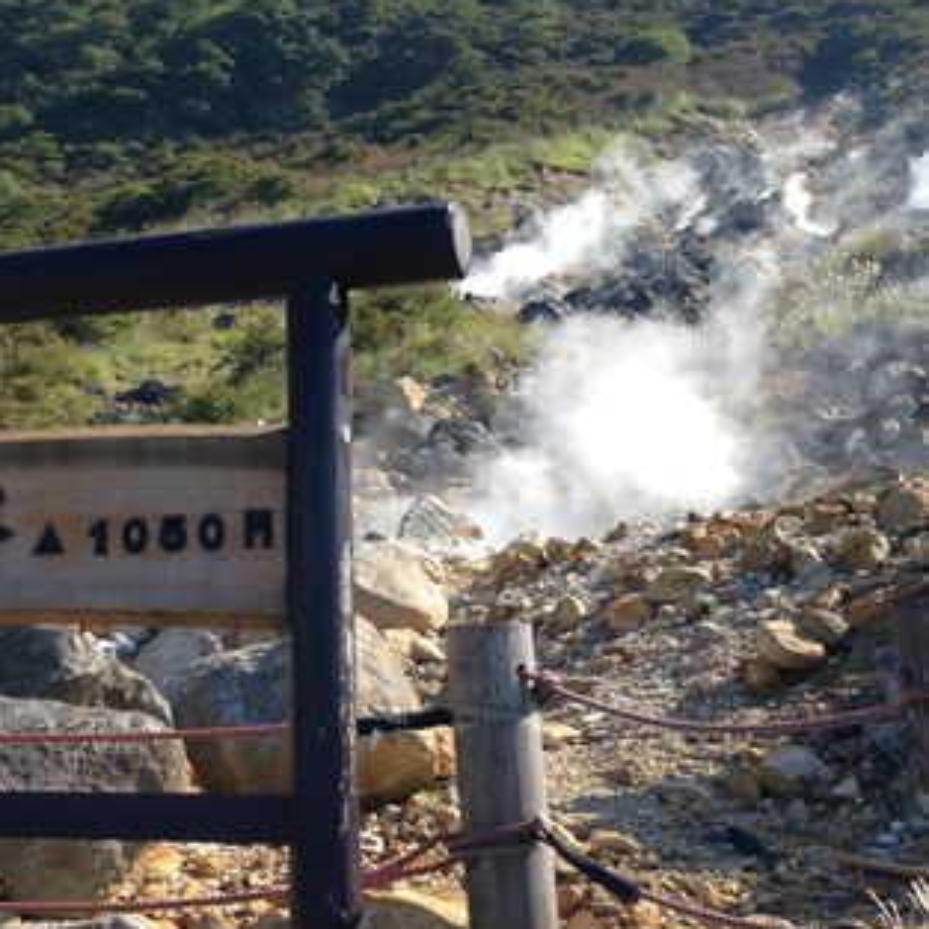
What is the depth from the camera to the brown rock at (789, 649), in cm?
751.2
